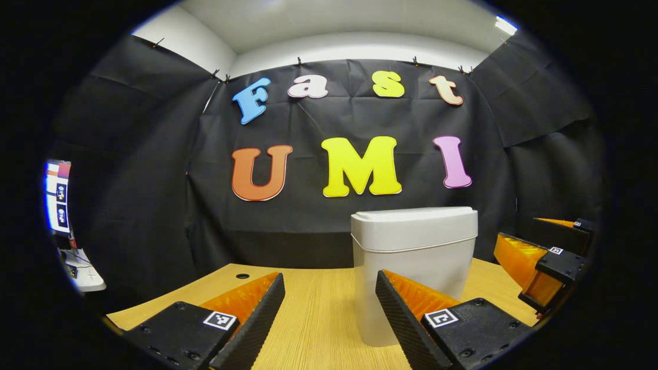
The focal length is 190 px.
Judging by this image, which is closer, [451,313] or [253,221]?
[451,313]

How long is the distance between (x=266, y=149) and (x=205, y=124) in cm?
42.7

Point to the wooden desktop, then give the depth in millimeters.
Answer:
(316, 328), 279 millimeters

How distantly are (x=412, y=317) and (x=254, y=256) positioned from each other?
2.584 feet

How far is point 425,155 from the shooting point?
77.7 centimetres

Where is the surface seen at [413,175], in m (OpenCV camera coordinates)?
(0.370, -0.052, 0.769)

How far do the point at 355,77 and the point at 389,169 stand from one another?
2.131ft

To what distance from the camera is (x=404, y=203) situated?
0.74 metres

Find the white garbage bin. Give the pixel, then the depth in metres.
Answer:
(413, 263), 0.197 metres

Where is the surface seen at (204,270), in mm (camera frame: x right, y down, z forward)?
(-614, 458, 680)

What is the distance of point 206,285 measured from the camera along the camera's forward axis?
1.343ft

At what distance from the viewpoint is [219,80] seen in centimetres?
89.6

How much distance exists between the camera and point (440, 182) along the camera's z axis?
73.7 cm

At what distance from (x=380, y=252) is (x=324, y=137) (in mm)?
711

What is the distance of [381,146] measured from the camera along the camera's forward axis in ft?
2.67

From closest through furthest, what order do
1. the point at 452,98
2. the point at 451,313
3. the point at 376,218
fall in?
the point at 451,313 < the point at 376,218 < the point at 452,98

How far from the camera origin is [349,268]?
658 millimetres

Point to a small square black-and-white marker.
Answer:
[220,320]

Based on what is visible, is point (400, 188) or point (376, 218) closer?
point (376, 218)

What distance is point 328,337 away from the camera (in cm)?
24.5
